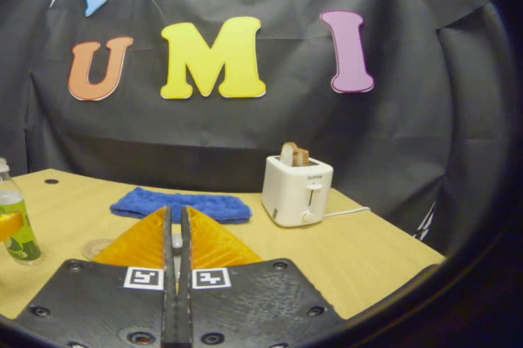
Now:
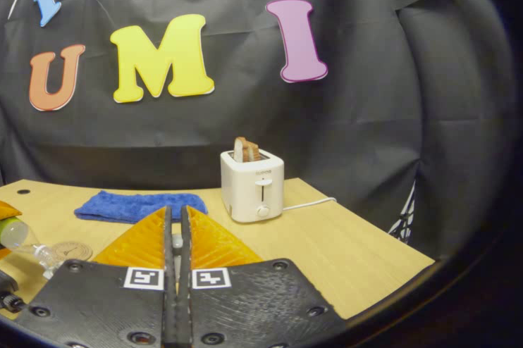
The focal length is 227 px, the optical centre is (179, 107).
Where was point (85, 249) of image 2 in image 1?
hidden
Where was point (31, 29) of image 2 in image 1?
[75, 18]
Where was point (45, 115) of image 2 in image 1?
[84, 105]
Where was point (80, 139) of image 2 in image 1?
[120, 133]
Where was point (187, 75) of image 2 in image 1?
[239, 76]
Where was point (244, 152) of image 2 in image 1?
[294, 157]
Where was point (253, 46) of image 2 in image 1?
[306, 54]
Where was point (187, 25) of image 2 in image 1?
[242, 26]
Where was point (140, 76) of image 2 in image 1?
[191, 74]
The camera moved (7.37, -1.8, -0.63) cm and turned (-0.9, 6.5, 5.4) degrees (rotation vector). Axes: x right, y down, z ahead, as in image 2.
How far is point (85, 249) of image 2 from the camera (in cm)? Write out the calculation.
In image 1: hidden, so can't triangulate
Depth by eye ≈ 34.7 cm
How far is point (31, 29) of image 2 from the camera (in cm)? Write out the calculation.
In image 1: (75, 18)
Lens distortion: too large to triangulate
Depth by eye ≈ 94.2 cm
